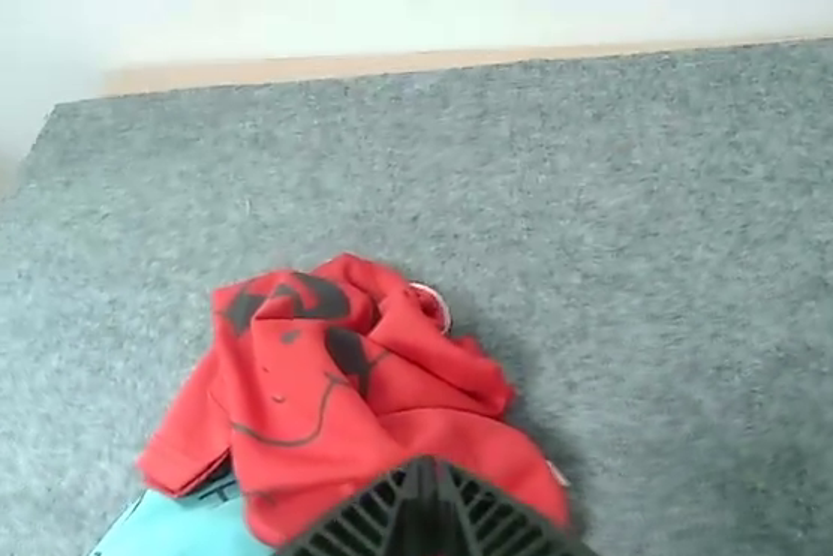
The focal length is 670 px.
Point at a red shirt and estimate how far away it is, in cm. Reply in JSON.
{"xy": [331, 381], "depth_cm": 25.4}
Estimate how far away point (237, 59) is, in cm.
50.4
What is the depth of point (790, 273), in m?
0.345
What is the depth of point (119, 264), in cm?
43.6
